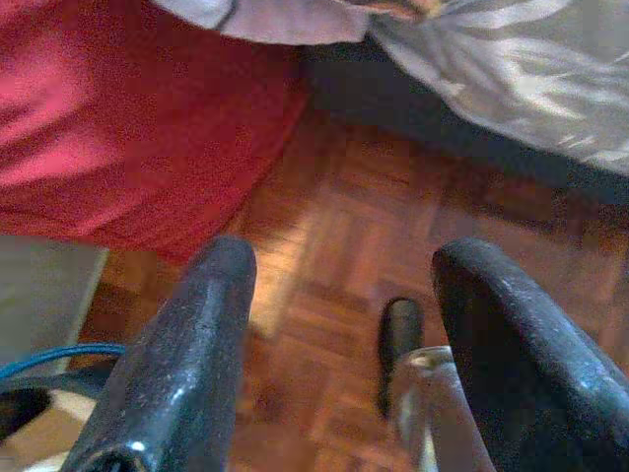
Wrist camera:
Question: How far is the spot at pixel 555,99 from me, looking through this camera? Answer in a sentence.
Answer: Its depth is about 0.380 metres.

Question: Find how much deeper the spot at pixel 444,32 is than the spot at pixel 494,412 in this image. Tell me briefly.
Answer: By about 0.283 metres.

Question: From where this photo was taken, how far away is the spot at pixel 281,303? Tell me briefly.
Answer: Somewhere near 0.673 metres.

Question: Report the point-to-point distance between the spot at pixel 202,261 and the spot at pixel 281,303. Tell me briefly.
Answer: ~0.603 metres

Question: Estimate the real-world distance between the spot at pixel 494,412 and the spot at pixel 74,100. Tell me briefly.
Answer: Around 0.340 metres, point to point.

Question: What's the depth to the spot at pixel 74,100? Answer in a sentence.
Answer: I'd say 0.298 metres.

